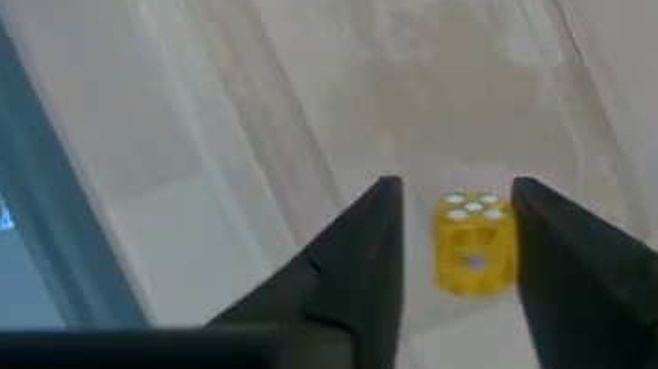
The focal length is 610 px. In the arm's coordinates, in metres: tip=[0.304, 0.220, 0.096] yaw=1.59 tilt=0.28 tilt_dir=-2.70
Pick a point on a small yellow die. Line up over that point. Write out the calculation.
Small yellow die: pixel (473, 241)
Going straight down, the gripper lands at: (473, 123)
Error right in the image: about 0.002 m
Error up in the image: about -0.006 m
Image right, in the arm's axes = (cos(yaw), sin(yaw)) = (cos(1.59), sin(1.59)) = (-0.019, 1.000)
Image up, in the arm's axes = (-sin(yaw), cos(yaw)) = (-1.000, -0.019)
Move = error right * image right + error up * image up = 0.002 * (-0.019, 1.000) + (-0.006) * (-1.000, -0.019) = (0.006, 0.002) m
Goal = tip + move = (0.304, 0.220) + (0.006, 0.002) = (0.310, 0.222) m
Length of the move = sqrt(0.006^2 + 0.002^2) = 0.006 m
Lined up before the move (within 0.02 m)? 0.006 < 0.02, so yes
